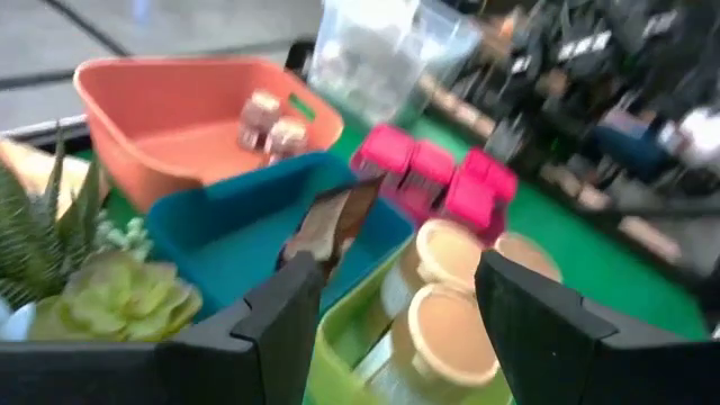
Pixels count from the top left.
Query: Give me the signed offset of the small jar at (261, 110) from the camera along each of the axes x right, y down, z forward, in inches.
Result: (-4.4, -4.2, 15.9)
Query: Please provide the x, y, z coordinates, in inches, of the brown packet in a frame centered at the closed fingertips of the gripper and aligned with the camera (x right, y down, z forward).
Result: (-1.3, -0.3, 5.7)
